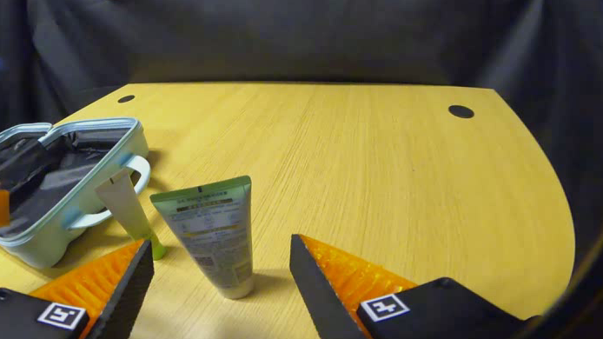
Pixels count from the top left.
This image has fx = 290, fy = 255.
[INFO] the larger tube located at [208, 233] distance to camera (centimetres): 16
[INFO] camera depth of the spot at [370, 25] (centimetres): 55
[INFO] more distant: the table located at [357, 168] or the spot at [129, 87]: spot at [129, 87]
